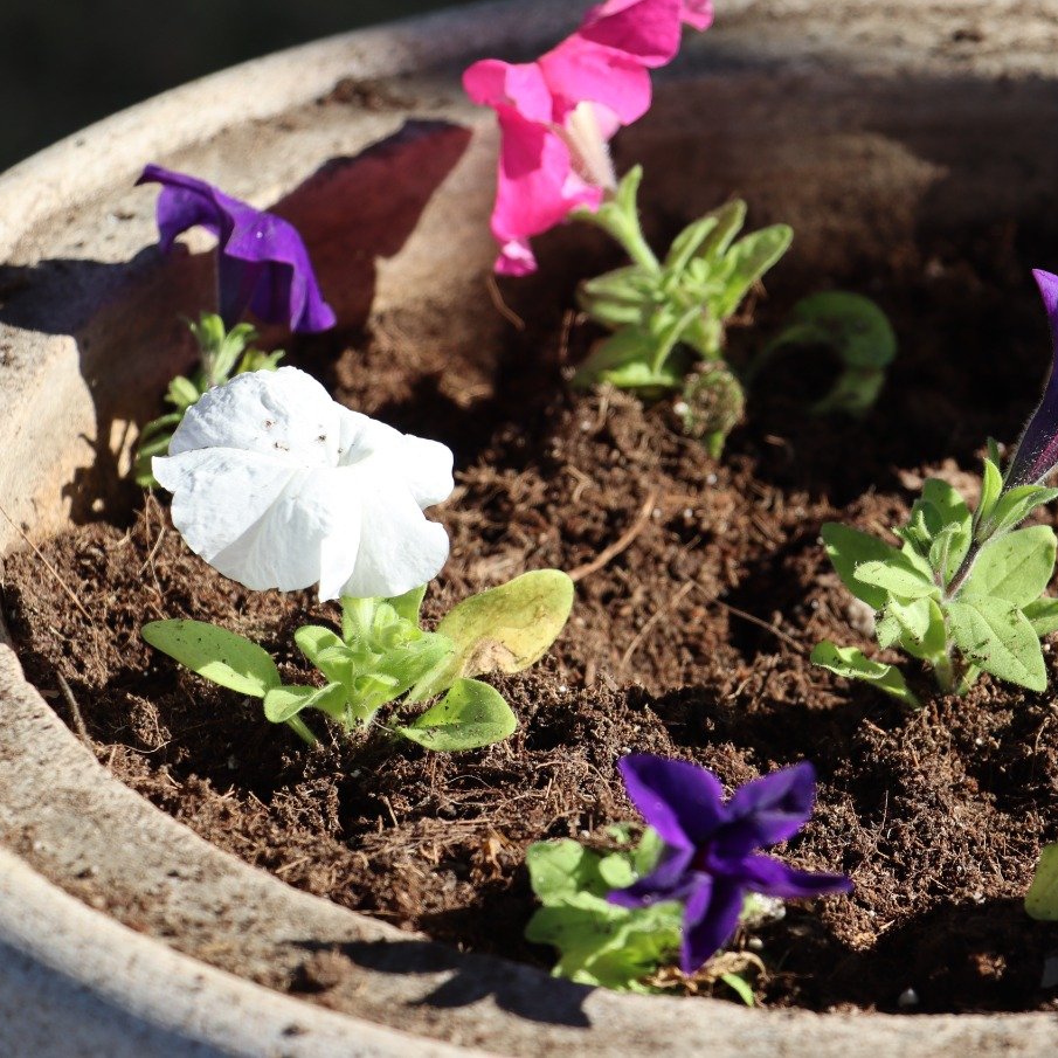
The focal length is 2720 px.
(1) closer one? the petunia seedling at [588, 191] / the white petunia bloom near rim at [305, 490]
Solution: white petunia bloom near rim
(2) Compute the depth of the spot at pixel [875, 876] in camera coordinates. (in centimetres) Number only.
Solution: 62.2
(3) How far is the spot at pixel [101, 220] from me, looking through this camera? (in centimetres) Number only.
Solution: 71.7
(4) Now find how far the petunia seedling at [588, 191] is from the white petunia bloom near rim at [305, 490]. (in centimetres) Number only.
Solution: 17.0
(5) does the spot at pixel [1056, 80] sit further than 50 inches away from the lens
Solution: No
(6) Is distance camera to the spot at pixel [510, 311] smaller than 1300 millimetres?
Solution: Yes
